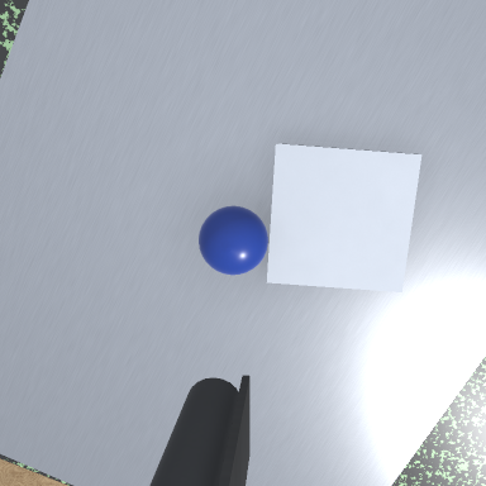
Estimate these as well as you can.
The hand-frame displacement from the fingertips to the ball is 61 mm left, 2 mm up and 153 mm forward.
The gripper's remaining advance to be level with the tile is 185 mm.
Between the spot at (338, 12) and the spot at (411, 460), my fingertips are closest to the spot at (338, 12).
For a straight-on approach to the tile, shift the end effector 0 mm left and 9 mm up.
